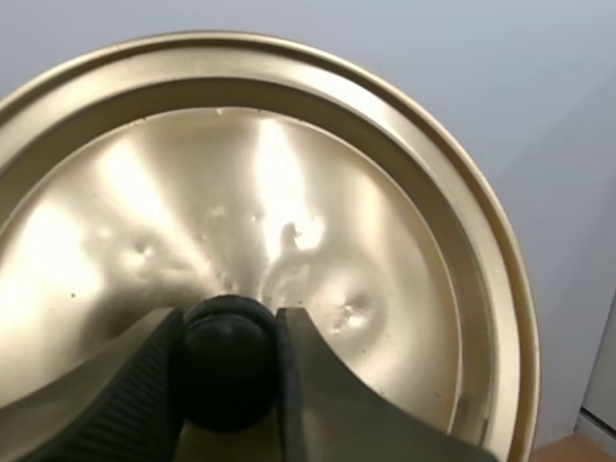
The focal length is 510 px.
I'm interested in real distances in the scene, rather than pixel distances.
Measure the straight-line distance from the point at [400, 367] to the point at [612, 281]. roughly 67.5 centimetres
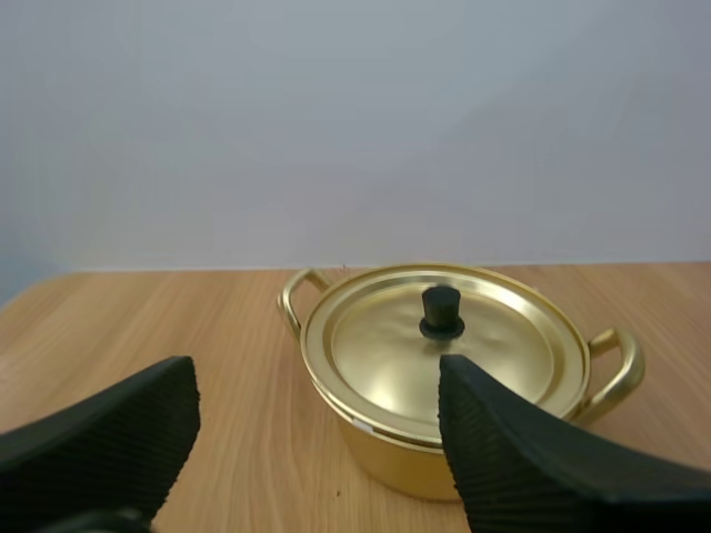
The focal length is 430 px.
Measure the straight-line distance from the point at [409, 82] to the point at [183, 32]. roughly 20.1 centimetres
